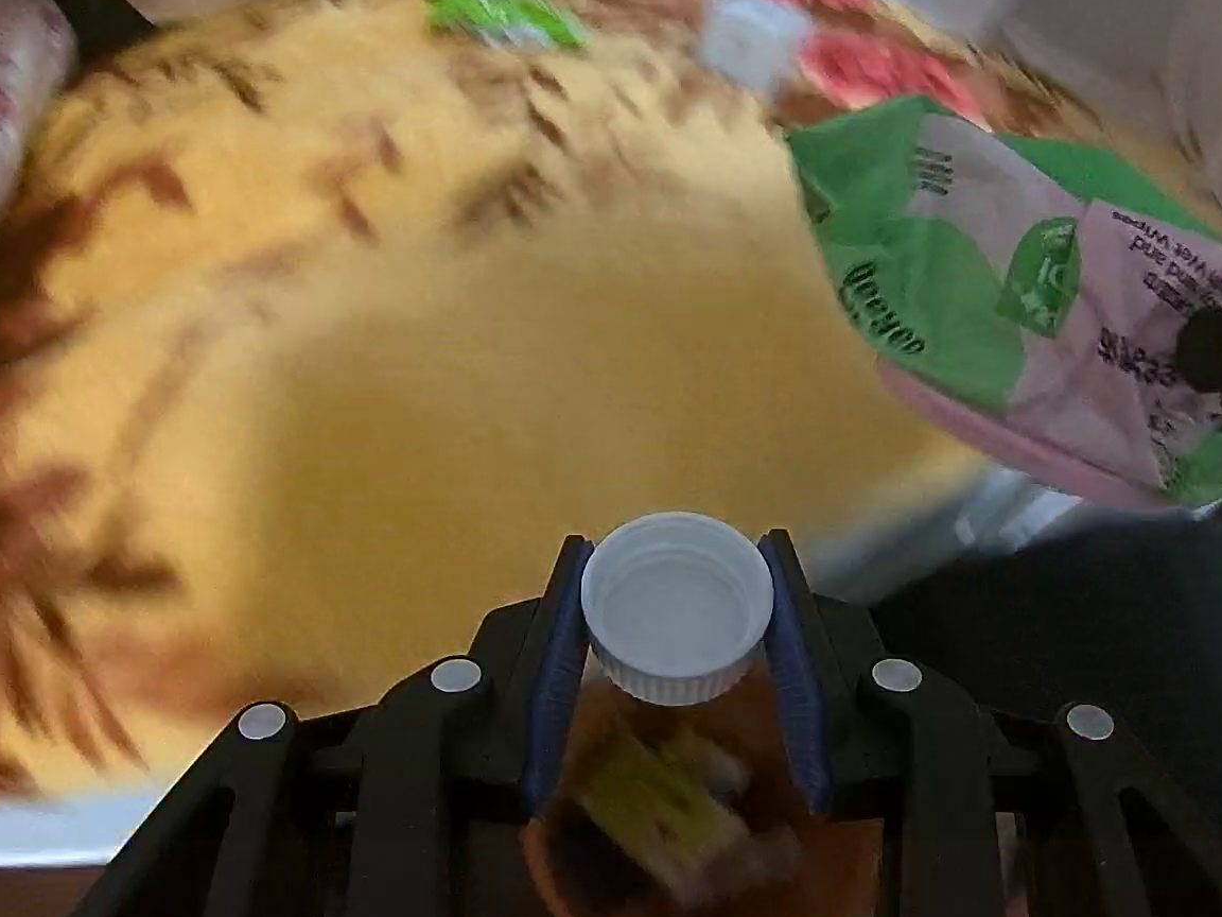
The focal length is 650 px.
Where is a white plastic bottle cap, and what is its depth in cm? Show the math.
Pixel: (676, 622)
Edge pixels: (582, 610), (773, 610)
Size in the image = 773 - 582 = 191 px
Actual size ≈ 3.0 cm
Depth = focal length * actual size / size in the image = 650 * 3.0 / 191 = 10.2 cm
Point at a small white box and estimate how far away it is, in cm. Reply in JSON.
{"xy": [750, 33], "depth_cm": 43.8}
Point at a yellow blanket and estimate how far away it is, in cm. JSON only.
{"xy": [464, 346], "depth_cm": 23.1}
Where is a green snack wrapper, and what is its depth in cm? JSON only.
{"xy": [506, 12], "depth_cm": 41.9}
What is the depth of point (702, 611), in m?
0.099
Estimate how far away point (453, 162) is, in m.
0.340
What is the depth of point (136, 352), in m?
0.205
